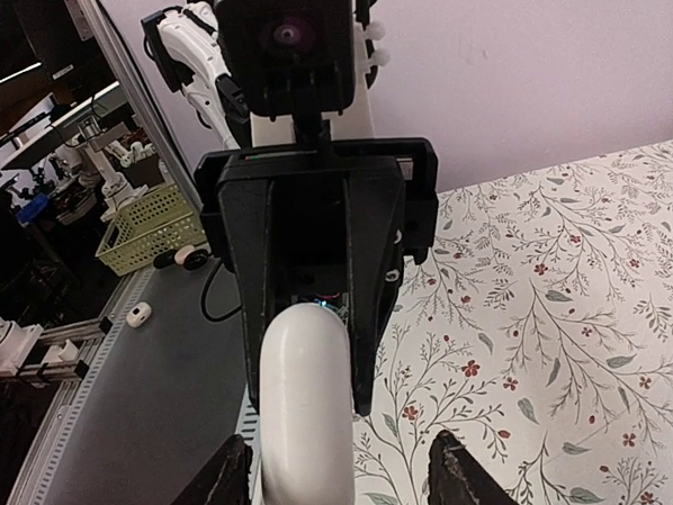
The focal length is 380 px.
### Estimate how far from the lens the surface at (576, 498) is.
~8.8 inches.

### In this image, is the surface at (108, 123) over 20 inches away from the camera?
Yes.

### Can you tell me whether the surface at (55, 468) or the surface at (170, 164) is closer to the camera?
The surface at (55, 468).

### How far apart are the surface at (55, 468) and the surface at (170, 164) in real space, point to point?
~22.7 inches.

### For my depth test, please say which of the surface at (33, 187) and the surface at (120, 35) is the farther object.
The surface at (33, 187).

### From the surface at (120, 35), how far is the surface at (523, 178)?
~29.1 inches.

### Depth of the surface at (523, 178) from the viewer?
~22.9 inches.

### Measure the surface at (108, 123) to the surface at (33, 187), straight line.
~120.4 inches.

